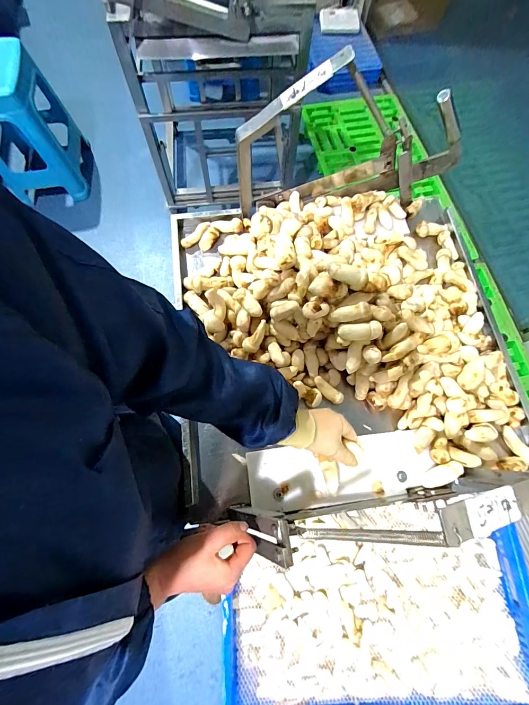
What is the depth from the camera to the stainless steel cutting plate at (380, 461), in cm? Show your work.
Edges: (248, 487), (431, 461)
True size across the line of sight ~ 30.2 cm
Size in the image = sqrt((431 - 248)**2 + (487 - 461)**2) = 185 px
Focal length ~ 320 px
Distance = focal length * true size / size in the image = 320 * 30.2 / 185 = 52.2 cm
